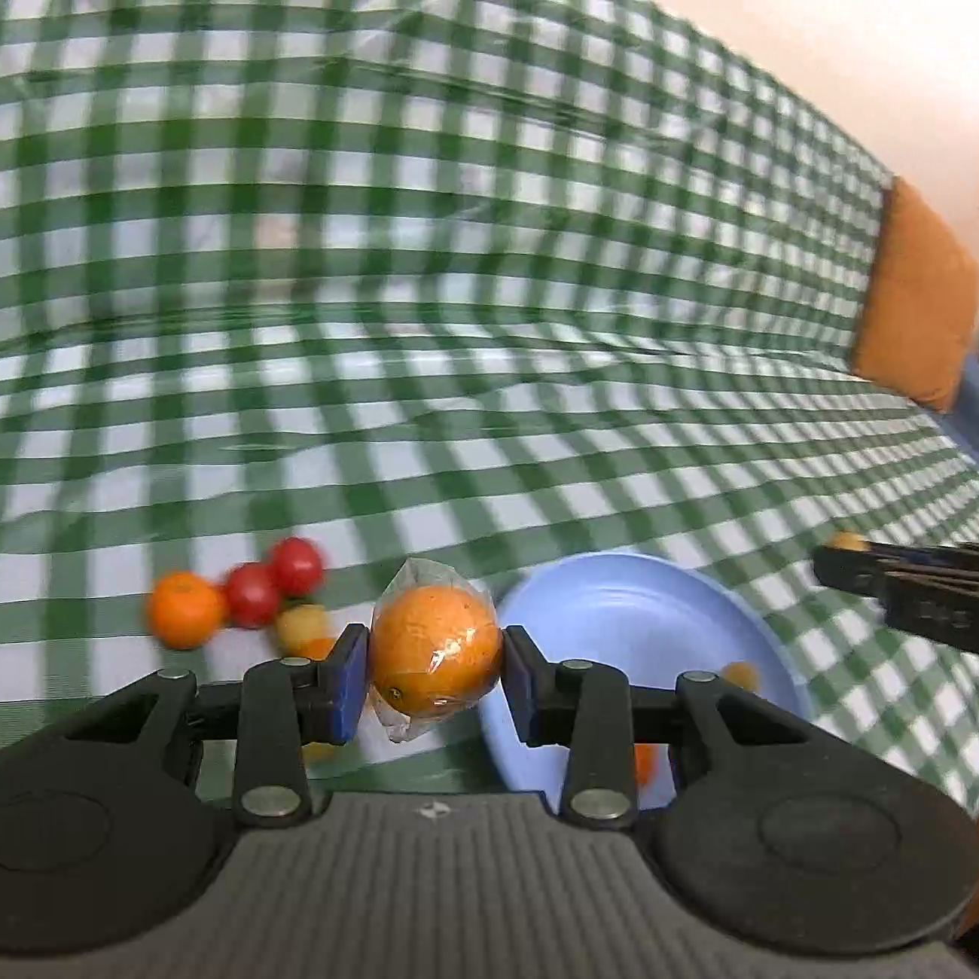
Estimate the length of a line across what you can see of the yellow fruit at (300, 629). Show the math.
Real span ≈ 2.6 cm
Opposite edges: (277, 636), (328, 622)
Apparent span = √((328 - 277)² + (636 - 622)²) = 53 px
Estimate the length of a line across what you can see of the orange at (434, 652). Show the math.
Real span ≈ 3.4 cm
Opposite edges: (434, 585), (434, 715)
Apparent span = 715 - 585 = 130 px
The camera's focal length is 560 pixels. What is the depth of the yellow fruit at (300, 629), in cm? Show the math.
Depth = focal length · real span / apparent span = 560 · 2.6 / 53 = 27.5 cm
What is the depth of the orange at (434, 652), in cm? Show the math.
Depth = focal length · real span / apparent span = 560 · 3.4 / 130 = 14.6 cm
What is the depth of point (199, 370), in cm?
40.9
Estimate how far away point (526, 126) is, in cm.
46.3
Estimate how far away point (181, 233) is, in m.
0.397
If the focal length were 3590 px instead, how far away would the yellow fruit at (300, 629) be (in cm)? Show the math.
Depth = focal length · real span / apparent span = 3590 · 2.6 / 53 = 176.1 cm
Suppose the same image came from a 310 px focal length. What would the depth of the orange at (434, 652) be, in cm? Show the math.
Depth = focal length · real span / apparent span = 310 · 3.4 / 130 = 8.1 cm
